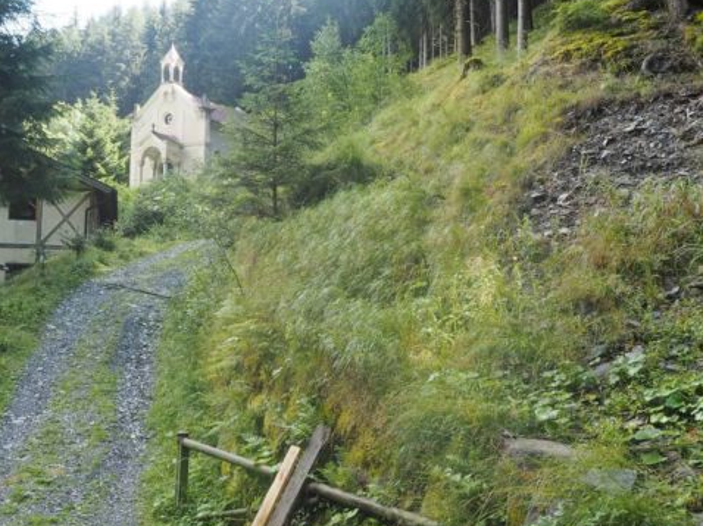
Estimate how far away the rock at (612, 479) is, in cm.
381.4
